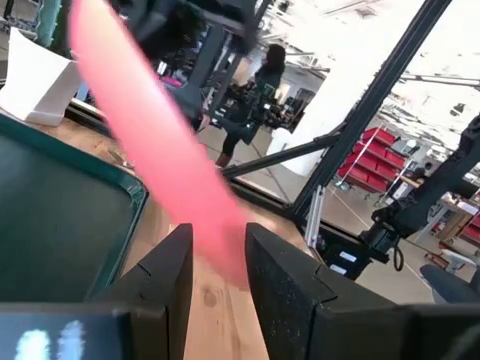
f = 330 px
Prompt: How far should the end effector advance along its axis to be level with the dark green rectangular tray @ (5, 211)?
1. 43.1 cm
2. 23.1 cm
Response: 2

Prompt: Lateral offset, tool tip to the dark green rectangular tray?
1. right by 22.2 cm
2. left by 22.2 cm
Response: 2

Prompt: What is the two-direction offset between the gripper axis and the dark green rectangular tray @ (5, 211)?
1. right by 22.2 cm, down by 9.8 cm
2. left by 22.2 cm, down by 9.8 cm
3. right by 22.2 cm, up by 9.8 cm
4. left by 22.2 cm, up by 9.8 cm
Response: 2

